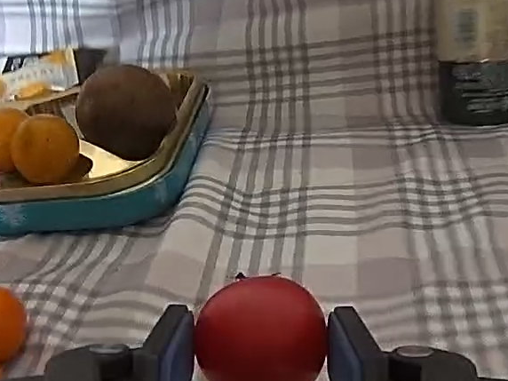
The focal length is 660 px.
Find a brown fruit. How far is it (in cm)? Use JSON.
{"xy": [123, 103], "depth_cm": 38.0}
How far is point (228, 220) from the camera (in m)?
0.346
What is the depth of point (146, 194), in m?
0.348
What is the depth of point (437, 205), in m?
0.343
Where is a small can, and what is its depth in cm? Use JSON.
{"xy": [473, 23], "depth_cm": 42.0}
